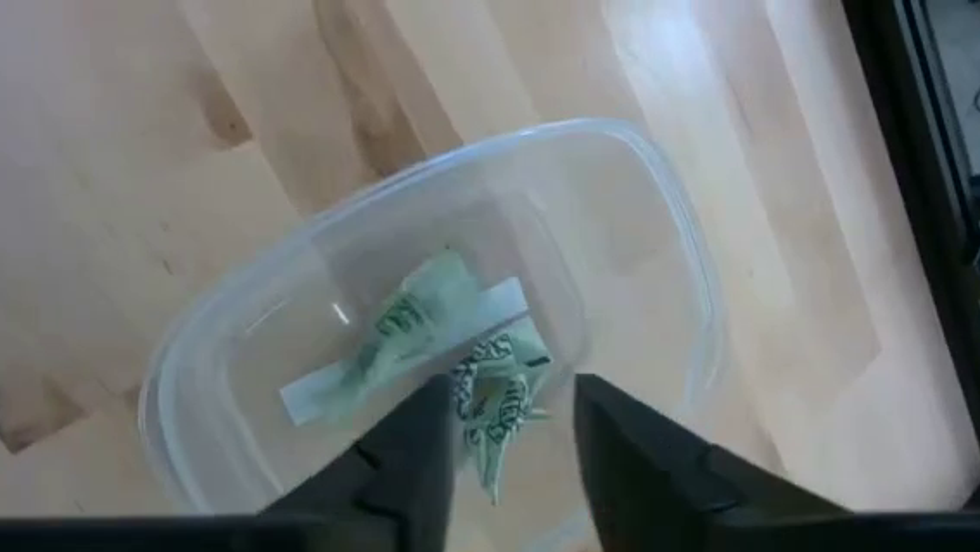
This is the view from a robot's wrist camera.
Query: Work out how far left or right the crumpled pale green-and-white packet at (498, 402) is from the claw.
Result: left by 0.3 cm
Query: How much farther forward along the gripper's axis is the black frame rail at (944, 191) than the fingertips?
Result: approx. 17.7 cm
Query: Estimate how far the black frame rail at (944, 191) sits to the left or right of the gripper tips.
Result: right by 21.7 cm
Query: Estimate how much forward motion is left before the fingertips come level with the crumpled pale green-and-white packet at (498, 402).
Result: approx. 5.0 cm
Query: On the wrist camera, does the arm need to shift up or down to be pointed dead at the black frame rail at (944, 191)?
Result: up
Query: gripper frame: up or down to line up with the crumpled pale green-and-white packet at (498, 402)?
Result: down
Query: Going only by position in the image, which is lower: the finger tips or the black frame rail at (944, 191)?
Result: the finger tips
